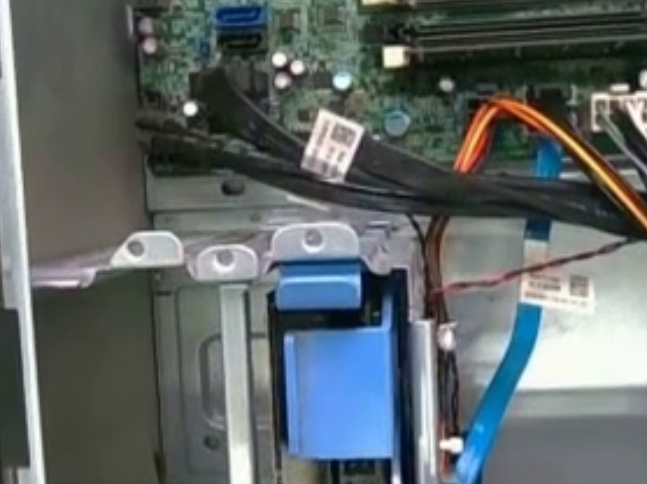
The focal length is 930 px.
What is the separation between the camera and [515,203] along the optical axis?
260 mm

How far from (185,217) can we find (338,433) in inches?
6.72

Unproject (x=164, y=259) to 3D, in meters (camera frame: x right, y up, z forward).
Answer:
(-0.032, -0.003, 0.186)

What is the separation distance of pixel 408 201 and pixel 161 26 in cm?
12.1

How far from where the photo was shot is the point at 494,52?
298mm

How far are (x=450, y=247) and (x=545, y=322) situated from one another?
44 mm

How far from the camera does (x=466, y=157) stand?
27.5cm

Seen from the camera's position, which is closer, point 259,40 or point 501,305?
point 259,40

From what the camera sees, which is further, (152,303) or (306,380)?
(152,303)

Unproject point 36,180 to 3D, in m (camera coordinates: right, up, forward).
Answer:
(-0.072, 0.015, 0.229)

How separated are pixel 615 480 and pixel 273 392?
198mm

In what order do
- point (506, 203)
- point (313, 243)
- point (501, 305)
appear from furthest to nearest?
point (501, 305) → point (506, 203) → point (313, 243)

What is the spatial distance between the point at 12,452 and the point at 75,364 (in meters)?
0.082

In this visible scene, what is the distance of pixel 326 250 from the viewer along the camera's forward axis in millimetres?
182

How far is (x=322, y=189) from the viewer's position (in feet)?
0.874

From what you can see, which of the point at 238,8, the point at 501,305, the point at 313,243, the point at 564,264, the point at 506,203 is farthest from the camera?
the point at 501,305

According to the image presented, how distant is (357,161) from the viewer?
254mm

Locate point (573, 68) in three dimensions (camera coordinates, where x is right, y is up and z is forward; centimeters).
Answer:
(8.3, 5.8, 30.8)

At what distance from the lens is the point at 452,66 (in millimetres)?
313

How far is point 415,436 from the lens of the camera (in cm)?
19.6

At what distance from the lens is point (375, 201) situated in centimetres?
26.2

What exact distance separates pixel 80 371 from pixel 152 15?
0.131 meters

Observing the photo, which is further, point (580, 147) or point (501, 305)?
point (501, 305)
